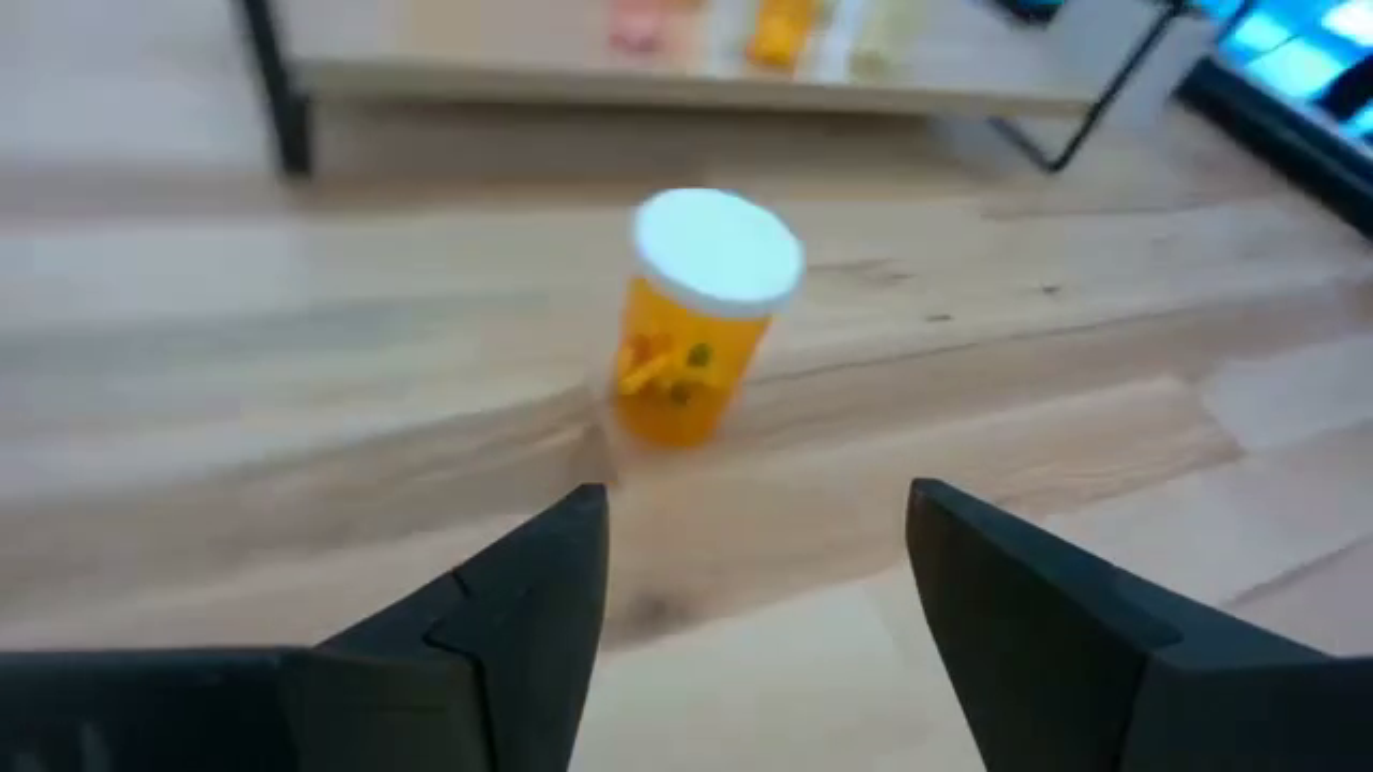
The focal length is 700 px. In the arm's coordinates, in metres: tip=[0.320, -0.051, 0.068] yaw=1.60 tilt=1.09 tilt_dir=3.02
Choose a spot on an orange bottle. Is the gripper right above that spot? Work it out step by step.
Orange bottle: pixel (779, 52)
Where the gripper would land: (643, 691)
Gap right in the picture ≈ 0.036 m
Gap up in the picture ≈ 0.254 m
Picture right, in the arm's axes = (cos(yaw), sin(yaw)) = (cos(1.60), sin(1.60)) = (-0.029, 1.000)
Picture up, in the arm's axes = (-sin(yaw), cos(yaw)) = (-1.000, -0.029)
Move = gap right × picture right + gap up × picture up = 0.036 × (-0.029, 1.000) + 0.254 × (-1.000, -0.029) = (-0.255, 0.029) m
Goal = tip + move = (0.320, -0.051) + (-0.255, 0.029) = (0.065, -0.022) m
Length of the move = √((-0.255)² + 0.029²) = 0.257 m
Lined up (within 0.02 m)? 0.257 ≥ 0.02, so no
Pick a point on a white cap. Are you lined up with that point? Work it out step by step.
White cap: pixel (721, 258)
Where the gripper would land: (643, 691)
Gap right in the picture ≈ 0.001 m
Gap up in the picture ≈ 0.085 m
Picture right, in the arm's axes = (cos(yaw), sin(yaw)) = (cos(1.60), sin(1.60)) = (-0.029, 1.000)
Picture up, in the arm's axes = (-sin(yaw), cos(yaw)) = (-1.000, -0.029)
Move = gap right × picture right + gap up × picture up = 0.001 × (-0.029, 1.000) + 0.085 × (-1.000, -0.029) = (-0.085, -0.001) m
Goal = tip + move = (0.320, -0.051) + (-0.085, -0.001) = (0.235, -0.052) m
Length of the move = √((-0.085)² + (-0.001)²) = 0.085 m
Lined up (within 0.02 m)? 0.085 ≥ 0.02, so no
